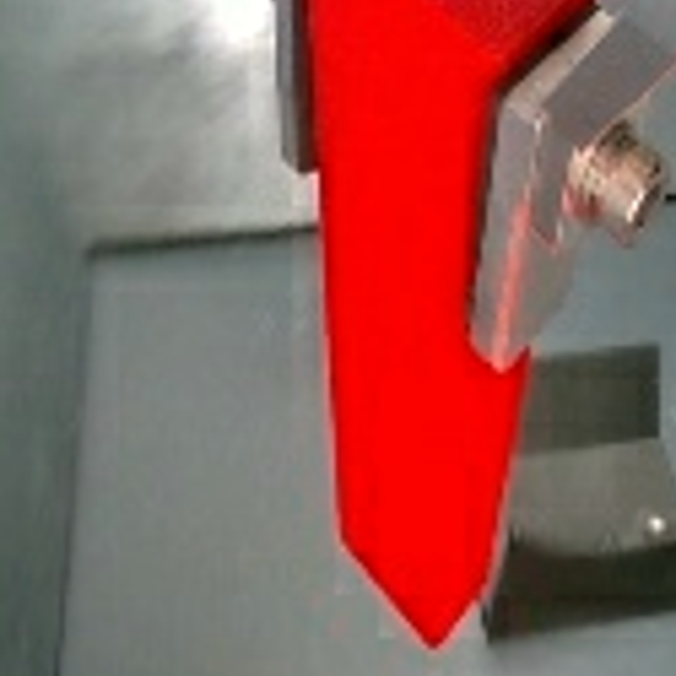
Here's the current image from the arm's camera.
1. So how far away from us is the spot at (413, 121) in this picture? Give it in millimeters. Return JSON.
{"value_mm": 142}
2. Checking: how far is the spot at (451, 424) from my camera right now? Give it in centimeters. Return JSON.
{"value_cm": 17.9}
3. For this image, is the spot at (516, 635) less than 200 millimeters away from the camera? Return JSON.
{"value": false}
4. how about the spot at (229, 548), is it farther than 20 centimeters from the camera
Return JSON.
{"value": true}
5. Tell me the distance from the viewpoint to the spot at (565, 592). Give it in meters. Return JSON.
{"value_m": 0.395}
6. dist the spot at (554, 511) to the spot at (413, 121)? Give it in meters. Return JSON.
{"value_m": 0.333}
